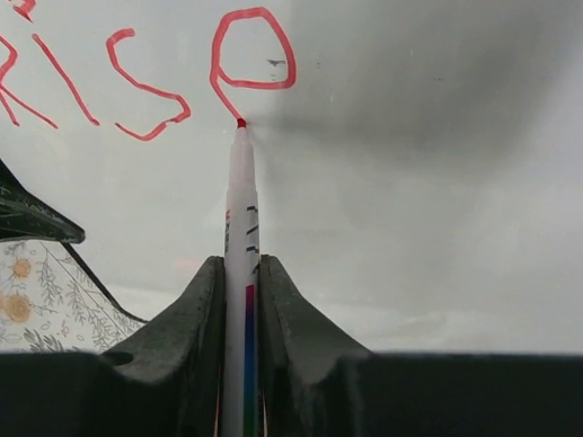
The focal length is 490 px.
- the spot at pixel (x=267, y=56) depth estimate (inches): 6.4
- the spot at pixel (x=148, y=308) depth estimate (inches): 13.8
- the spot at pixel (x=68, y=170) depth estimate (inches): 9.1
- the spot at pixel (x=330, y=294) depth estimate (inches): 11.0
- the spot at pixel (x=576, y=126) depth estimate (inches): 6.5
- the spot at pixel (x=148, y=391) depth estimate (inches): 1.7
